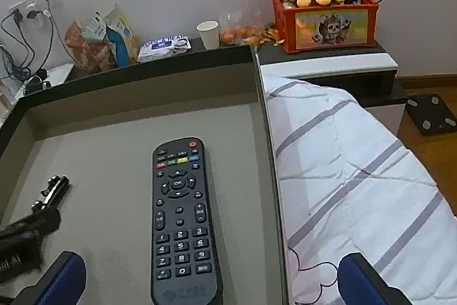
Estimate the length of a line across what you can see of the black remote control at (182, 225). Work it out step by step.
Real span ~ 4.2 cm
Edges: (152, 225), (212, 225)
Span in pixels = 212 - 152 = 60 px
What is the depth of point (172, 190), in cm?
22.8
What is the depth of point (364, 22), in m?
0.802
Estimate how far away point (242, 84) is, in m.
0.290
